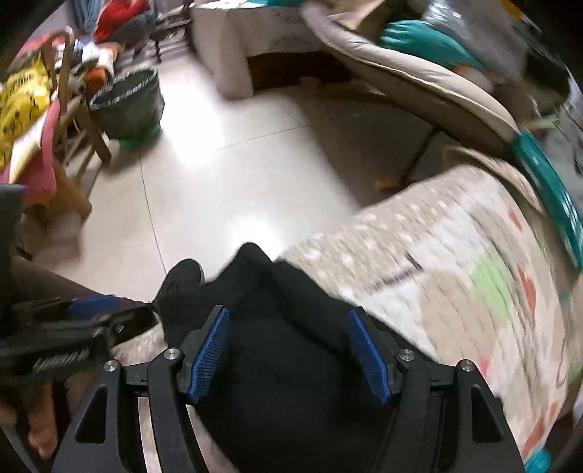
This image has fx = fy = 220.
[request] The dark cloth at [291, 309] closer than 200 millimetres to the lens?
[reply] Yes
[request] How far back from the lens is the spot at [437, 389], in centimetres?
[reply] Approx. 5.8 centimetres
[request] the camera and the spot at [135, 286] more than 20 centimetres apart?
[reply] Yes
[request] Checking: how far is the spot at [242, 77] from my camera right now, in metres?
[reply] Approx. 0.718 metres
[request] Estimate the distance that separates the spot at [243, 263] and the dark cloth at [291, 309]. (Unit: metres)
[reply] Approx. 0.049 metres
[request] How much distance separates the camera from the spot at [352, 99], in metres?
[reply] Approx. 0.893 metres
